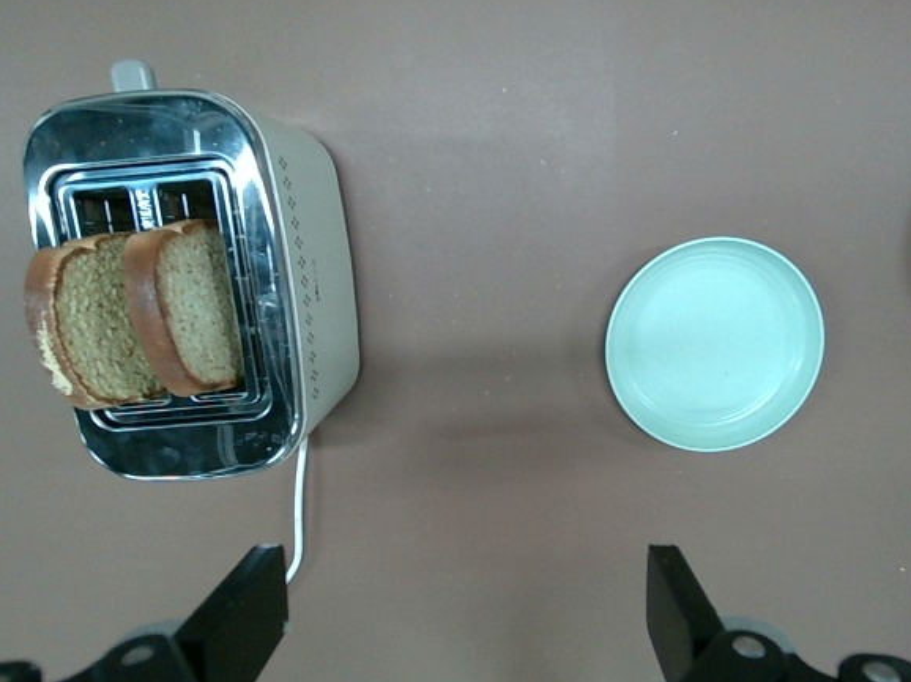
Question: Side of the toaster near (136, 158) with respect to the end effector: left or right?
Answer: left

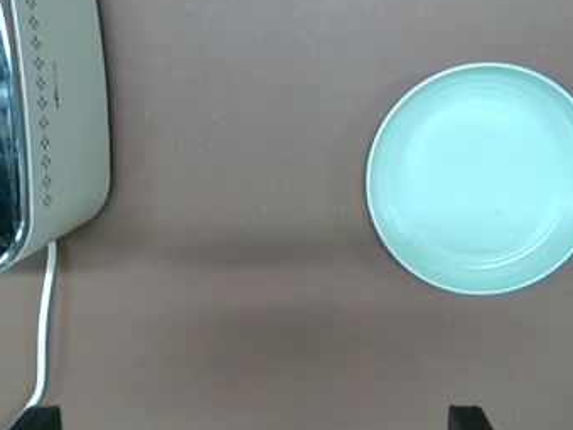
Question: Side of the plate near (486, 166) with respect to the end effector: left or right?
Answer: right

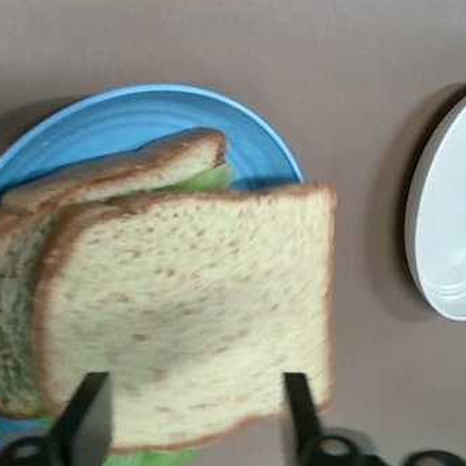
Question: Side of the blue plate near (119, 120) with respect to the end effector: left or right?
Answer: left

